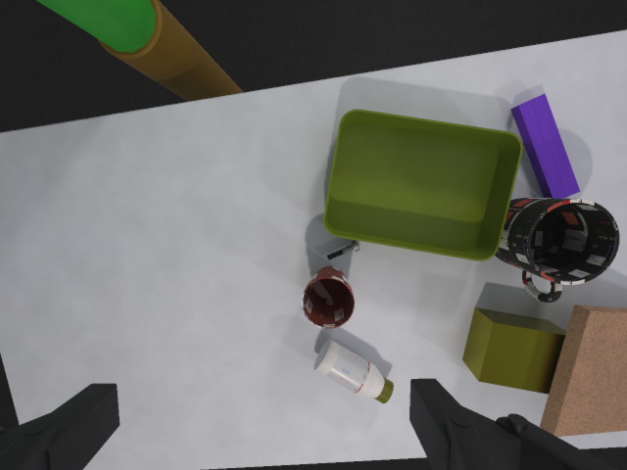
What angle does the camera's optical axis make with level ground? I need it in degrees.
81
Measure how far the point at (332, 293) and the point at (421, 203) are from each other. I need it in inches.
6.5
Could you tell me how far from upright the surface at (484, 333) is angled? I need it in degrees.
0
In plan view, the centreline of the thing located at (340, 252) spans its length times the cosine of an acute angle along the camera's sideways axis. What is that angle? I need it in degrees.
25
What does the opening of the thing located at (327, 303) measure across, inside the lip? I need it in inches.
2.2
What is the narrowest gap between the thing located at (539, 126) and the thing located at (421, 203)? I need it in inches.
1.2
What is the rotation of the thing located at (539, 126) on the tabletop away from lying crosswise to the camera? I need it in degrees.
66
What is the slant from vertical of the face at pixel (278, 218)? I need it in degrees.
90
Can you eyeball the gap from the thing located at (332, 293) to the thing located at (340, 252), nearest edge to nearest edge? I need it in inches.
0.3
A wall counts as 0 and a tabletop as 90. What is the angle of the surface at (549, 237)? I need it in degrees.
89
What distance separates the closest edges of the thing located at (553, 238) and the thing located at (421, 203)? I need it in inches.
0.2
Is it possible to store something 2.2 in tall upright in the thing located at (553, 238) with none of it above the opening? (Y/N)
Y
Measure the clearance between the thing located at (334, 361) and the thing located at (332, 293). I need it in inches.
1.8
